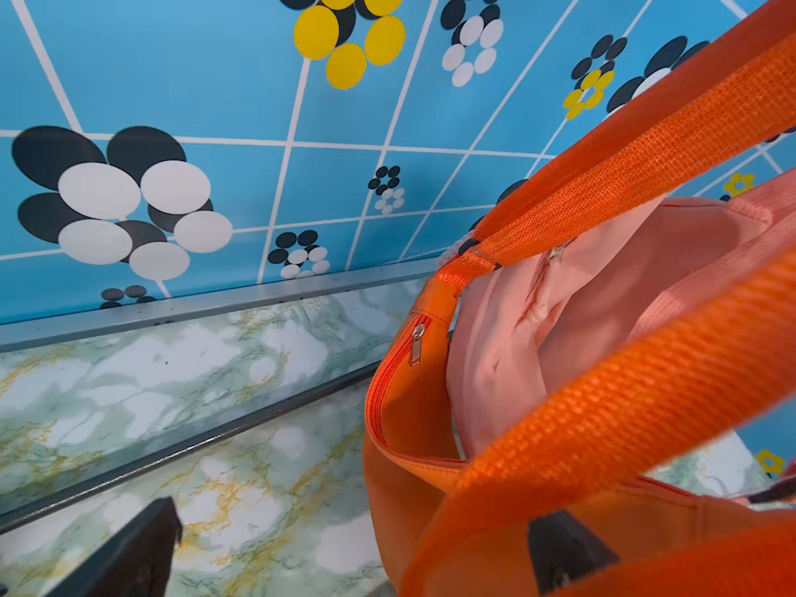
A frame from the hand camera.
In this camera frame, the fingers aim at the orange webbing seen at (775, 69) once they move up.
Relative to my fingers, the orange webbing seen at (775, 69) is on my right.
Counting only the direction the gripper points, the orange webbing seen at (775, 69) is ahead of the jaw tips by 5.5 centimetres.
